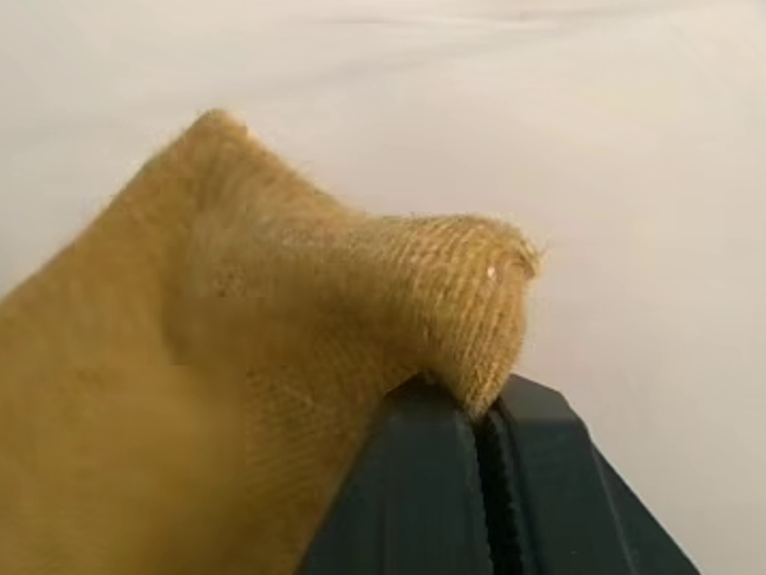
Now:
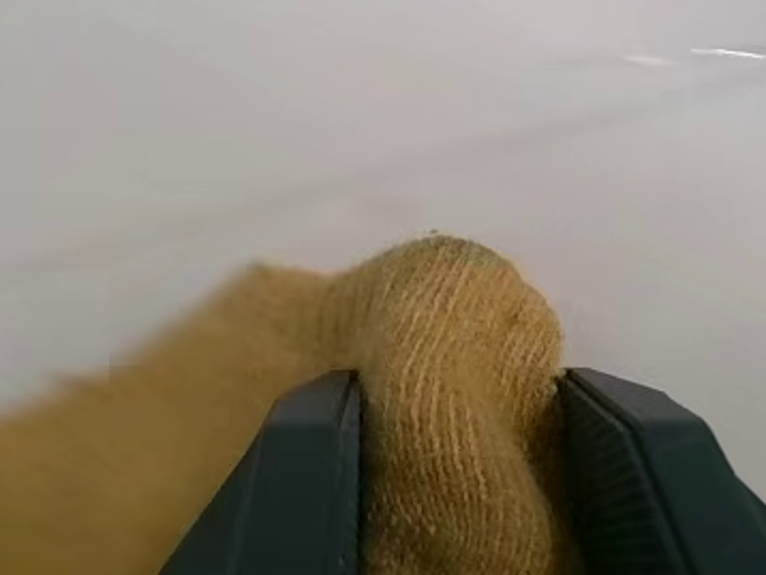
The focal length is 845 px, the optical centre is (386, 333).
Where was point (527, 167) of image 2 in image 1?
[303, 120]
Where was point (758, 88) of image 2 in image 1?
[516, 62]
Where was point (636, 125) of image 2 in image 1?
[405, 88]
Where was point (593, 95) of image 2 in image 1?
[374, 60]
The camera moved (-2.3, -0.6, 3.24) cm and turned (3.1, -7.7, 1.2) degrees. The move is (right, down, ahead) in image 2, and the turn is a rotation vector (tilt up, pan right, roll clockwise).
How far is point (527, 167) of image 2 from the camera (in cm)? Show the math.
In image 1: (303, 120)
Lens distortion: small
Without the rotation = (303, 120) rotated by (-3.1, 7.7, -1.2) degrees = (413, 169)
Parallax in x = 413 - 527 = -114 px
Pixels from centre = 413 - 386 = 27 px
Depth = (focal length * move right - pixels from centre * move ahead) / parallax = (845 * (-2.3) - 27 * 3.24) / (-114) = (-1943.5 - 87.48) / (-114) = -2030.98 / (-114) = 17.8 cm
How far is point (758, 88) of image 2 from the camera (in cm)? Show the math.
In image 1: (516, 62)
Lens distortion: small
Without the rotation = (516, 62) rotated by (-3.1, 7.7, -1.2) degrees = (627, 101)
Parallax in x = 627 - 758 = -131 px
Pixels from centre = 627 - 386 = 241 px
Depth = (focal length * move right - pixels from centre * move ahead) / parallax = (845 * (-2.3) - 241 * 3.24) / (-131) = (-1943.5 - 780.84) / (-131) = -2724.34 / (-131) = 20.8 cm
